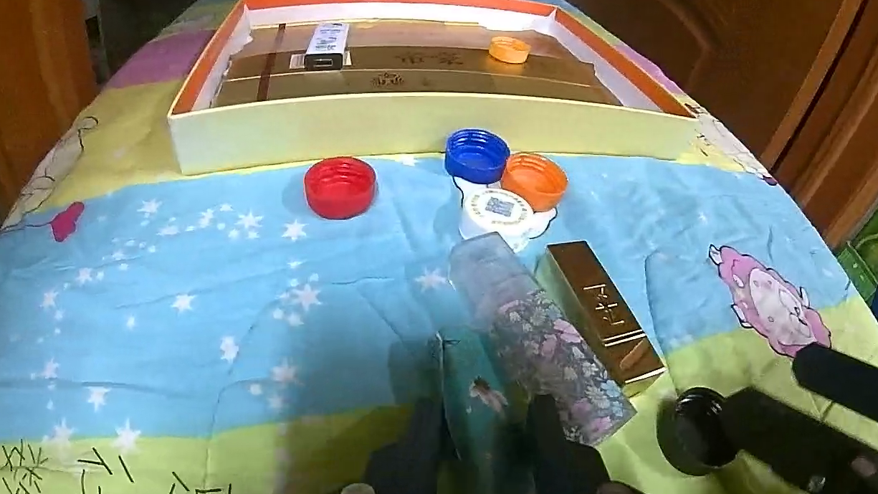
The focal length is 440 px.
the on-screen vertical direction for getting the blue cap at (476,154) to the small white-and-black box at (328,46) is up
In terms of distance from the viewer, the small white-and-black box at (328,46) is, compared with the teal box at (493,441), farther.
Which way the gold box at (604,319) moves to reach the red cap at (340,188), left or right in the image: left.
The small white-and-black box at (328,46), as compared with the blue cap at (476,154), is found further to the left in the image.
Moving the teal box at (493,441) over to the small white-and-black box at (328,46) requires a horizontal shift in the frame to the left.
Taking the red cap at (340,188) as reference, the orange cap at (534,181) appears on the right side in the photo.
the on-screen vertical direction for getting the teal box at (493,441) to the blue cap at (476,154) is up
